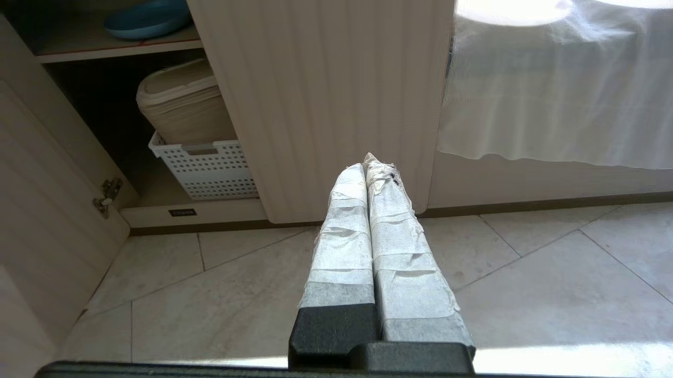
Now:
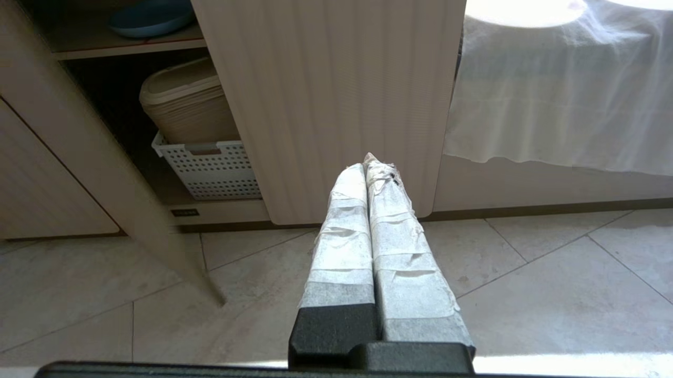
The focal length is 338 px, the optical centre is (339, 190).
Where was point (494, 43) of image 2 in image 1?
[484, 41]
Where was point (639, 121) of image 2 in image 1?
[626, 117]
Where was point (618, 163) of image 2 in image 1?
[607, 158]
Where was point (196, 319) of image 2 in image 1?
[195, 317]
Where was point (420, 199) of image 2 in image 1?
[416, 196]
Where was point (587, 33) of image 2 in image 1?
[574, 31]
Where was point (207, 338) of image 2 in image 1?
[206, 336]
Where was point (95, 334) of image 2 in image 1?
[94, 334]
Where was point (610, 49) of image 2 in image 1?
[597, 46]
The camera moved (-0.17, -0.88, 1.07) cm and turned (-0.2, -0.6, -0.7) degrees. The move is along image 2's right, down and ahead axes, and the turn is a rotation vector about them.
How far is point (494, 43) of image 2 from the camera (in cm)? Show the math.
In image 1: (484, 41)
Lens distortion: small
Without the rotation = (484, 41) rotated by (0.2, 0.6, 0.7) degrees = (490, 41)
Parallax in x = 490 - 494 = -4 px, too small to triangulate
Depth: about 57.1 cm
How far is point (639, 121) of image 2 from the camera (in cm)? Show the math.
In image 1: (626, 117)
Lens distortion: small
Without the rotation = (626, 117) rotated by (0.2, 0.6, 0.7) degrees = (633, 119)
Parallax in x = 633 - 639 = -6 px, too small to triangulate
Depth: about 65.9 cm
